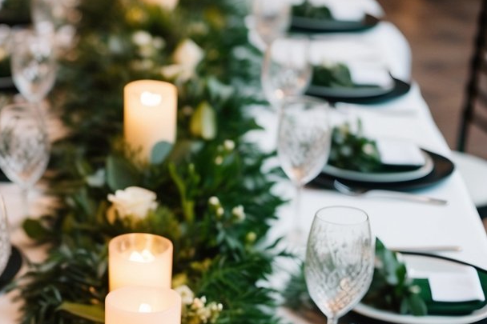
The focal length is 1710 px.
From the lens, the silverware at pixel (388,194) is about 2.5 m away.
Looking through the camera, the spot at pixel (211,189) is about 2.2 m away.
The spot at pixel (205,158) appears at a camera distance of 2.2 m.
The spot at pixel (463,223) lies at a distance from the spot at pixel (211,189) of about 0.4 m.
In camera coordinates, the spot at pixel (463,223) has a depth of 2.4 m.
